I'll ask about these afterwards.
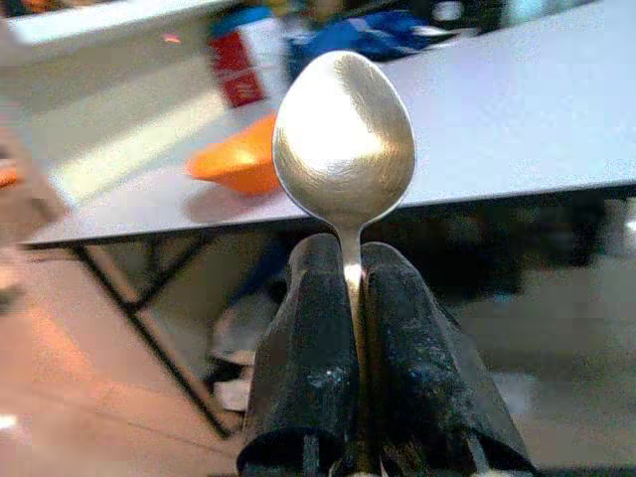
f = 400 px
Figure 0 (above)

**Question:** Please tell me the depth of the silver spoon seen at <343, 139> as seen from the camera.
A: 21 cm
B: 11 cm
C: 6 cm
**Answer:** B: 11 cm

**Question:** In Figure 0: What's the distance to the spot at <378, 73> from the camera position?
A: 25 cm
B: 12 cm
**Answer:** B: 12 cm

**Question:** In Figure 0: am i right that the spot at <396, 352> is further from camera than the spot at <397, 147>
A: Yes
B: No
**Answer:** B: No

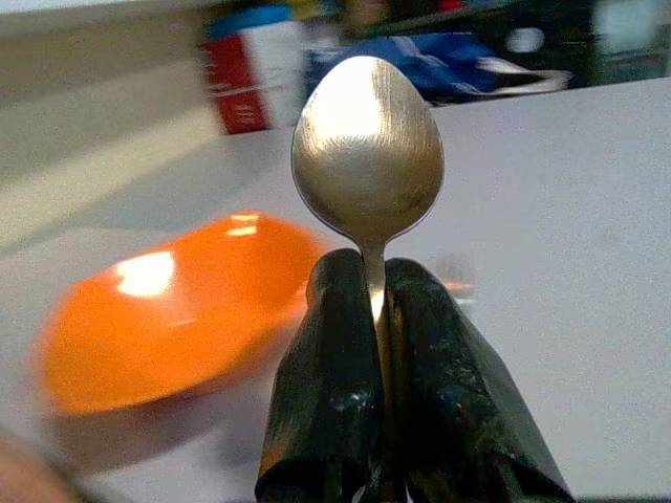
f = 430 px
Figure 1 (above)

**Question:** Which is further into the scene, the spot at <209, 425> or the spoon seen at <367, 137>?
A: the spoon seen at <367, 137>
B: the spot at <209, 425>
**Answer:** B: the spot at <209, 425>

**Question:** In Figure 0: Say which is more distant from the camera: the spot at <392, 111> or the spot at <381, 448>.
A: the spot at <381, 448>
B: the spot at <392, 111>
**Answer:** B: the spot at <392, 111>

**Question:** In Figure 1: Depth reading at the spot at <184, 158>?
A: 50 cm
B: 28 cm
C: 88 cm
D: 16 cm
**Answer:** C: 88 cm

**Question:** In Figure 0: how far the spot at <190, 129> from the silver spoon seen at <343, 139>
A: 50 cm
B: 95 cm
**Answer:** B: 95 cm

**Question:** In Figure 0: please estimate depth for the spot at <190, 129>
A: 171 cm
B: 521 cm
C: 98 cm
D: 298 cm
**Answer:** C: 98 cm

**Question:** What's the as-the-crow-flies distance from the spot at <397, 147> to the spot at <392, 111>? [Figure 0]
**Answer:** 1 cm

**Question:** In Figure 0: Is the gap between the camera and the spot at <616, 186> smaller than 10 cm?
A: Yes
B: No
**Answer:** B: No

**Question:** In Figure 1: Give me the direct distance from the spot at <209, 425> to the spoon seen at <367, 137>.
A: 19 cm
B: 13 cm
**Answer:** A: 19 cm

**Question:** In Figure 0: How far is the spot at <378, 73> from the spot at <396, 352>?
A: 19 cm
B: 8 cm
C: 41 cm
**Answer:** B: 8 cm

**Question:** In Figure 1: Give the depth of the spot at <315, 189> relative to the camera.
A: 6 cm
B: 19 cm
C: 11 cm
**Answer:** C: 11 cm

